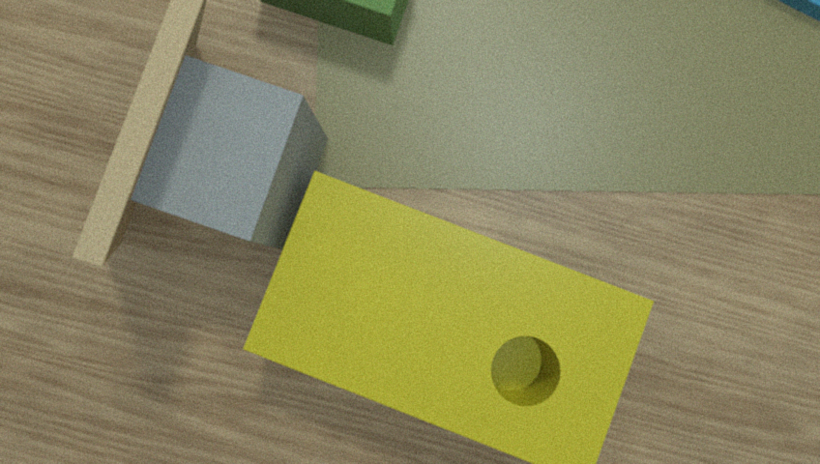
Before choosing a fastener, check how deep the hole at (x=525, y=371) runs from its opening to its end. 2.1 inches
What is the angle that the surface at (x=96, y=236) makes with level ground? 22 deg
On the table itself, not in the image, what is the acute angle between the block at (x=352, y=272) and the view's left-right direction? 21 deg
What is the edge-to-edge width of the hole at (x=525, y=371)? 1.5 inches
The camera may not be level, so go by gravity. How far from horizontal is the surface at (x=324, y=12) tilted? 90 deg
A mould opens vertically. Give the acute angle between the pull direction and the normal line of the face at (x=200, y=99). 0 deg
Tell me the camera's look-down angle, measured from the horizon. 86 deg
